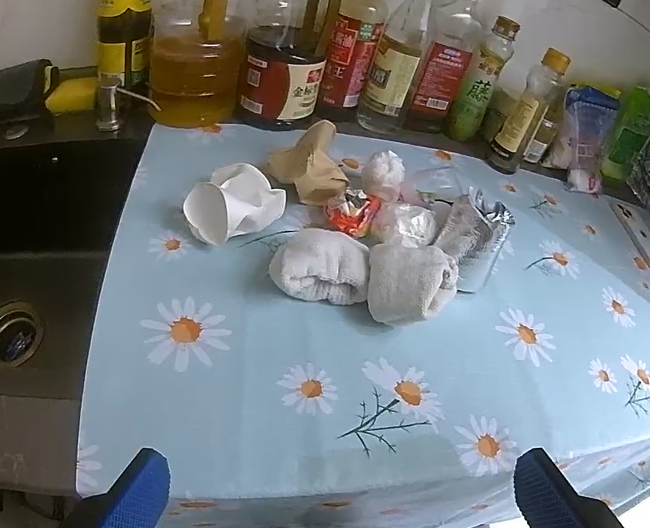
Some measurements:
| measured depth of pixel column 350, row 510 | 12.7 inches |
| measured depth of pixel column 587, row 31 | 20.4 inches |
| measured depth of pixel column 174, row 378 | 11.2 inches |
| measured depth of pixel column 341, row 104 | 21.7 inches |
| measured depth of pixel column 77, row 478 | 8.6 inches |
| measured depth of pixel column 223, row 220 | 13.3 inches |
